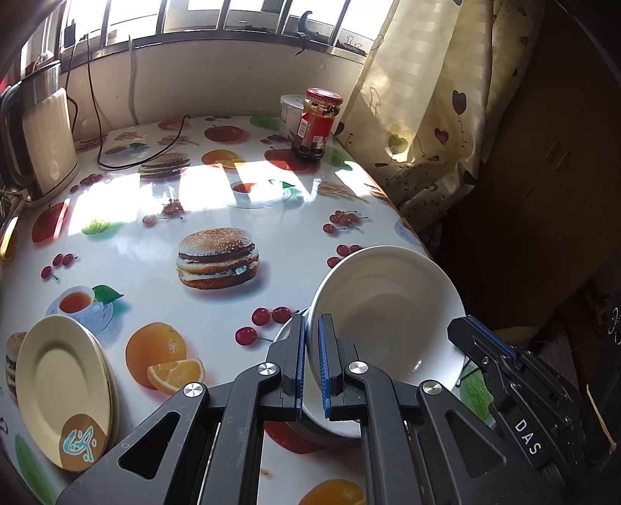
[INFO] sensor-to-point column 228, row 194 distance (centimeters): 31.1
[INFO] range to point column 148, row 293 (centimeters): 20.2
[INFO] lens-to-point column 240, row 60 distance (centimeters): 37.9
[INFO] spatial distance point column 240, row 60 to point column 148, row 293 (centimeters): 51.4
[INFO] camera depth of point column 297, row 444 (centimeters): 16.1
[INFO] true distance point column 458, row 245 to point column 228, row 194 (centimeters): 93.3
